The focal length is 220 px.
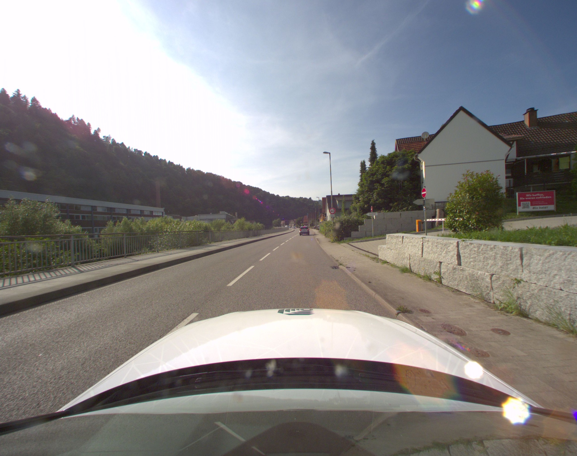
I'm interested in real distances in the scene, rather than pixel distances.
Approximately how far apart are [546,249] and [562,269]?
0.29 meters

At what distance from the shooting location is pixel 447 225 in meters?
7.61

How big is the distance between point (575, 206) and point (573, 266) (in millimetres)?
19248

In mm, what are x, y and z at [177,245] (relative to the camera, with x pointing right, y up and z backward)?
(-8059, -1287, -15144)

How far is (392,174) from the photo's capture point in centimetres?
1965

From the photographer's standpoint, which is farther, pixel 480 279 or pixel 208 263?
pixel 208 263

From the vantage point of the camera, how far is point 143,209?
77852 millimetres

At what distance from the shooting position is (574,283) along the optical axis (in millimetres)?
2632

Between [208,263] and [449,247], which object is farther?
[208,263]

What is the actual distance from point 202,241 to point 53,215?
26.8 metres

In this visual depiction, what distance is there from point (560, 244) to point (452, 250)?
5.13 feet

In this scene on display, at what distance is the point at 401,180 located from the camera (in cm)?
1955

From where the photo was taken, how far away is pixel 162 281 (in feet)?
21.0

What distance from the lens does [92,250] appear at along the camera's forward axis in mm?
8988

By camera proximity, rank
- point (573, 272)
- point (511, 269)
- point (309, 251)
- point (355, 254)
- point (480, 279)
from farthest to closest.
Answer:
1. point (309, 251)
2. point (355, 254)
3. point (480, 279)
4. point (511, 269)
5. point (573, 272)

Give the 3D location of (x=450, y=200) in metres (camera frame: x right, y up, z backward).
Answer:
(5.30, 0.88, -7.26)

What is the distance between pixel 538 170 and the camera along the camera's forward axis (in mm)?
19018

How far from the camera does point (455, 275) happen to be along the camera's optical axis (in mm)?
4552

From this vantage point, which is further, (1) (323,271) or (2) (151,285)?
(1) (323,271)

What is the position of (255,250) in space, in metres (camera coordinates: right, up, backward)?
(-2.57, -1.62, -14.86)

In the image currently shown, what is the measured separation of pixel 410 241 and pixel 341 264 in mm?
2897

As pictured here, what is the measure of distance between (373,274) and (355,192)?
55.9 ft

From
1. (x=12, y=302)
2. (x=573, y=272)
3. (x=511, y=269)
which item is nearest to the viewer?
(x=573, y=272)
